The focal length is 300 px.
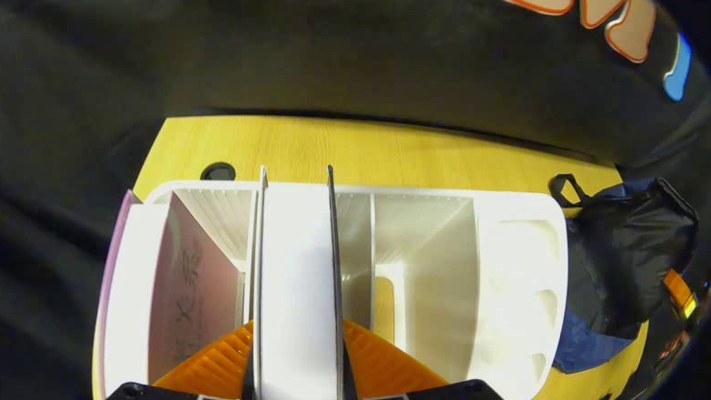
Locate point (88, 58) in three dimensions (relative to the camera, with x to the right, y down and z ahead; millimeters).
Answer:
(-334, -222, 212)

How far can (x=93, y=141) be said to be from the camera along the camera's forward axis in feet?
1.060

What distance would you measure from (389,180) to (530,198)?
23.2cm

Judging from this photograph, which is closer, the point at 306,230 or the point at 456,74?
the point at 306,230

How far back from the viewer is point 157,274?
0.101 meters

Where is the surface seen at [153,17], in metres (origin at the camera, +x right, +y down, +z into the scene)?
(-0.207, -0.236, 0.200)

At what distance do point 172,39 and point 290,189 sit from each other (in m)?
0.285

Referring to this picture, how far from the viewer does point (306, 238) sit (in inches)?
5.33

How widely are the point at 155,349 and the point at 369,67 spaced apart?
365mm

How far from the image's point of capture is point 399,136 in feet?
1.565

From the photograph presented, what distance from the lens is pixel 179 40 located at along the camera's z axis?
0.245m

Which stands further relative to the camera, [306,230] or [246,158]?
[246,158]

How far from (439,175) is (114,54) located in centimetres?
51.4

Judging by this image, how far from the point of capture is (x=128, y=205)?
0.370 feet

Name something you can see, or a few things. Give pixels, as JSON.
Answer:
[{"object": "pink book cover", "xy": [190, 289]}]

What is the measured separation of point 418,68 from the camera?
1.048 ft

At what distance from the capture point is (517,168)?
0.500 m

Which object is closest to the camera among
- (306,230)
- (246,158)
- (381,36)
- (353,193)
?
(306,230)
